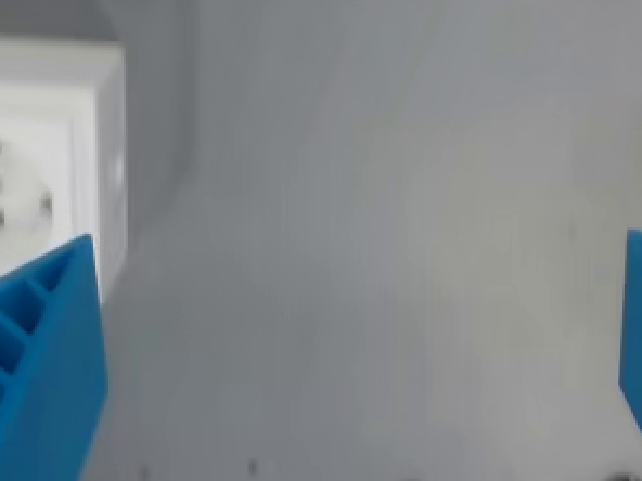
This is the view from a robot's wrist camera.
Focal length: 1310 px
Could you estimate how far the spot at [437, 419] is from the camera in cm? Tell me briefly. The depth is 42.5 cm.
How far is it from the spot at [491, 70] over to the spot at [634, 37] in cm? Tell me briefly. They're about 4.2 cm apart.
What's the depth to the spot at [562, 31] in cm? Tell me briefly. About 37.9 cm from the camera.
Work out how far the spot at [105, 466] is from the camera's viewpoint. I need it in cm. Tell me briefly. That's 43.2 cm.
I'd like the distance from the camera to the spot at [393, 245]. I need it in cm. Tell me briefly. Its depth is about 40.3 cm.
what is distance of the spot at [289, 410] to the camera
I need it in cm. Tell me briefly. About 42.4 cm.
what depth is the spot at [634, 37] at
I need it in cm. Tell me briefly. That's 37.9 cm.
